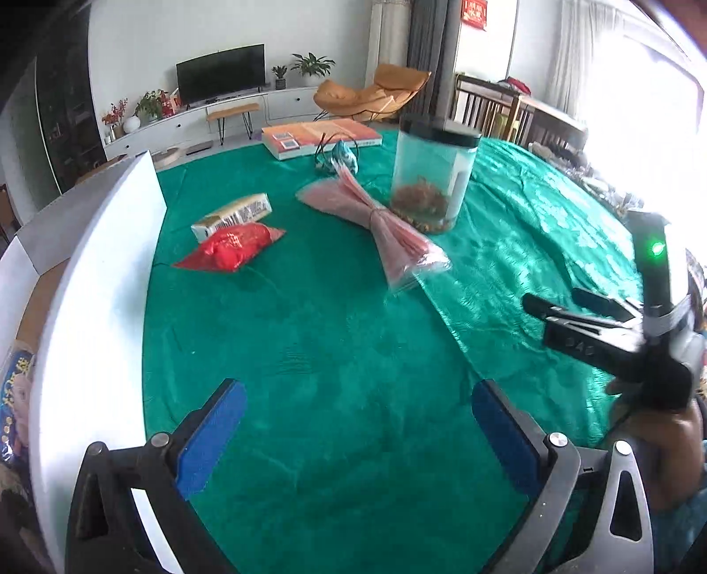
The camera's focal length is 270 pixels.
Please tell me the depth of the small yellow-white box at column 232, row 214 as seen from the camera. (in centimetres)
23.4
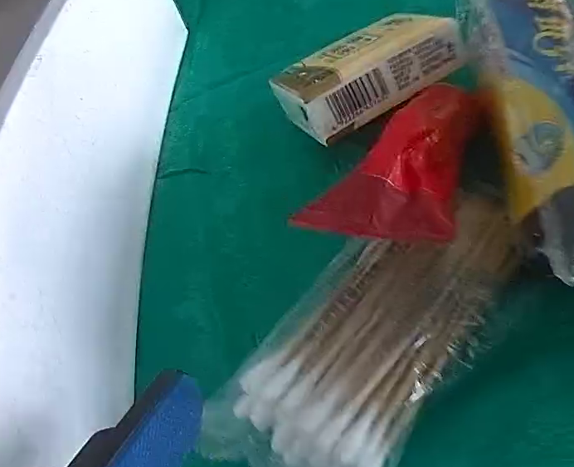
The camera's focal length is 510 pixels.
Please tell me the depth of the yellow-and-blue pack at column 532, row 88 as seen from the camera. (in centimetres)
14.4
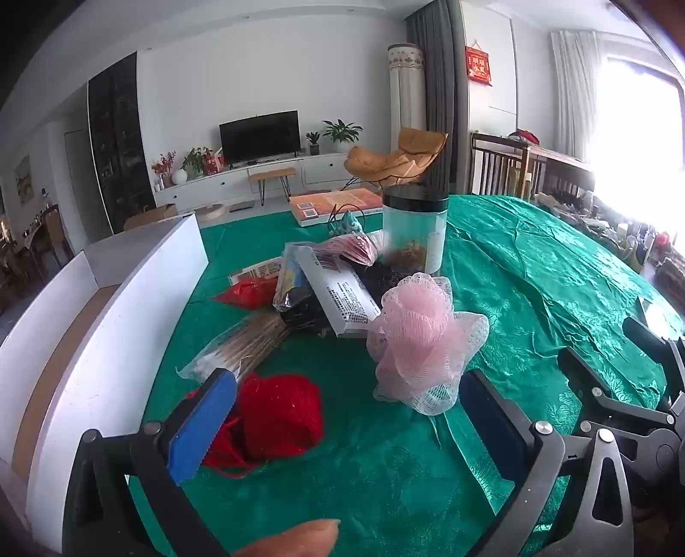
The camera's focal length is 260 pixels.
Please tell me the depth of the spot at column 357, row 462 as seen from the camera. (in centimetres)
16.8
